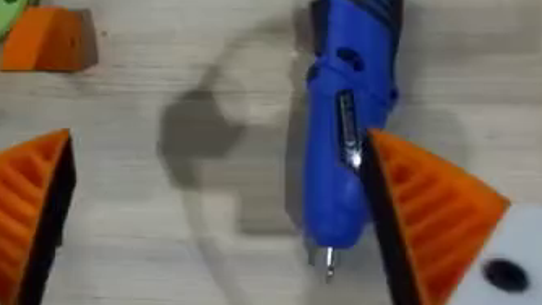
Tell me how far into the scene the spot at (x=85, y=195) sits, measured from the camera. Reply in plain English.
It's roughly 397 mm from the lens.
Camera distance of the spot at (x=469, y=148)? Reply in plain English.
About 399 mm from the camera.
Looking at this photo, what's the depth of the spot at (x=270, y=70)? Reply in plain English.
388 mm or so.
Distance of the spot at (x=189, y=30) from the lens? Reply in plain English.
About 383 mm.
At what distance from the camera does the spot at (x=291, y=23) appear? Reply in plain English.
Its depth is about 385 mm.
